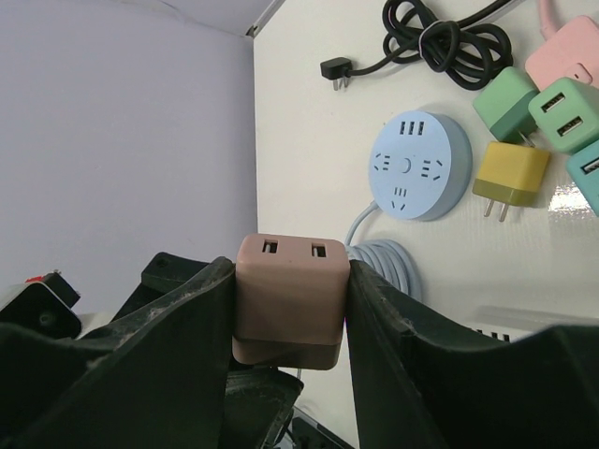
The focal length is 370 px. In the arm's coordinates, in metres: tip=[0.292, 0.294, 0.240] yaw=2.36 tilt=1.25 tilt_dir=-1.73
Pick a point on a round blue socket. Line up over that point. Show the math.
Round blue socket: pixel (418, 168)
Spot straight below the gripper: (569, 251)
Error right in the picture ≈ -0.114 m
Error up in the picture ≈ 0.071 m
Picture right, in the arm's axes = (cos(yaw), sin(yaw)) = (cos(2.36), sin(2.36)) = (-0.710, 0.704)
Picture up, in the arm's axes = (-sin(yaw), cos(yaw)) = (-0.704, -0.710)
Move = error right * picture right + error up * picture up = -0.114 * (-0.710, 0.704) + 0.071 * (-0.704, -0.710) = (0.031, -0.131) m
Goal = tip + move = (0.292, 0.294) + (0.031, -0.131) = (0.323, 0.163) m
Distance to move = sqrt(0.031^2 + (-0.131)^2) = 0.135 m
Lined up to begin with (within 0.02 m)? 0.135 >= 0.02, so no
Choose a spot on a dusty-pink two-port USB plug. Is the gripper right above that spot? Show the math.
Dusty-pink two-port USB plug: pixel (290, 299)
Spot straight below the gripper: (569, 251)
Error right in the picture ≈ 0.025 m (measured in the arm's xy plane; from this camera angle, the point appears left of the landing spot)
Error up in the picture ≈ -0.008 m
Picture right, in the arm's axes = (cos(yaw), sin(yaw)) = (cos(2.36), sin(2.36)) = (-0.710, 0.704)
Picture up, in the arm's axes = (-sin(yaw), cos(yaw)) = (-0.704, -0.710)
Move = error right * picture right + error up * picture up = 0.025 * (-0.710, 0.704) + (-0.008) * (-0.704, -0.710) = (-0.012, 0.023) m
Goal = tip + move = (0.292, 0.294) + (-0.012, 0.023) = (0.280, 0.317) m
Distance to move = sqrt((-0.012)^2 + 0.023^2) = 0.026 m
Lined up (within 0.02 m)? 0.026 >= 0.02, so no
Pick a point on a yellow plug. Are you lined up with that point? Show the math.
Yellow plug: pixel (510, 176)
Spot straight below the gripper: (569, 251)
Error right in the picture ≈ -0.027 m
Error up in the picture ≈ 0.055 m
Picture right, in the arm's axes = (cos(yaw), sin(yaw)) = (cos(2.36), sin(2.36)) = (-0.710, 0.704)
Picture up, in the arm's axes = (-sin(yaw), cos(yaw)) = (-0.704, -0.710)
Move = error right * picture right + error up * picture up = -0.027 * (-0.710, 0.704) + 0.055 * (-0.704, -0.710) = (-0.020, -0.058) m
Goal = tip + move = (0.292, 0.294) + (-0.020, -0.058) = (0.272, 0.236) m
Distance to move = sqrt((-0.020)^2 + (-0.058)^2) = 0.061 m
Lined up (within 0.02 m)? 0.061 >= 0.02, so no
